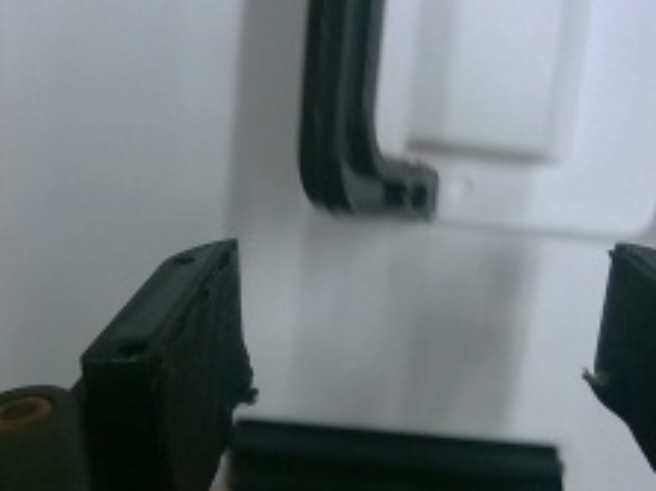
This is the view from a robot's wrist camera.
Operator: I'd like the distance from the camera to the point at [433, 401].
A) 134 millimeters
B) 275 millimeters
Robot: A
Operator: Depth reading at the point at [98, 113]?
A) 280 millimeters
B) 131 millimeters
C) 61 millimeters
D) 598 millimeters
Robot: B
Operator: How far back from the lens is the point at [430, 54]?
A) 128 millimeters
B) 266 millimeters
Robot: A
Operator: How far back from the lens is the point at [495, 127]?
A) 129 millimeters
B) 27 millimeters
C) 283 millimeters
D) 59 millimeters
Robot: A
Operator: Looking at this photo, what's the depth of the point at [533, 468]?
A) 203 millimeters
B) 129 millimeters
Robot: B
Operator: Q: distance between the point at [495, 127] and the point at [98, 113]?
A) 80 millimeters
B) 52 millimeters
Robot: A
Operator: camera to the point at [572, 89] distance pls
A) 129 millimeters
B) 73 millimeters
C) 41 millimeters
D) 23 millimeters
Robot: A
